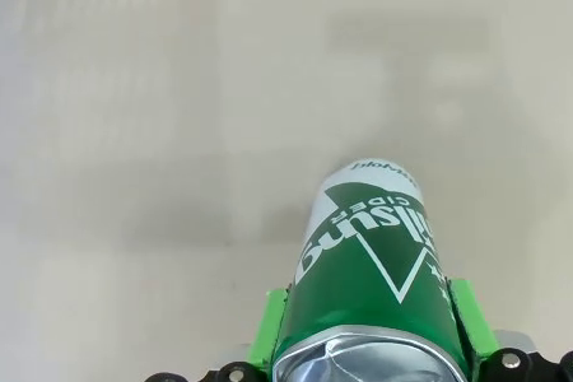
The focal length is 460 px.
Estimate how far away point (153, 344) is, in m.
0.280
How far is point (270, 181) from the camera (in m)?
0.247
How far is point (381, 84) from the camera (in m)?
0.231
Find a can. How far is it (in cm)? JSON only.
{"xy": [372, 369], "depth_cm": 9.9}
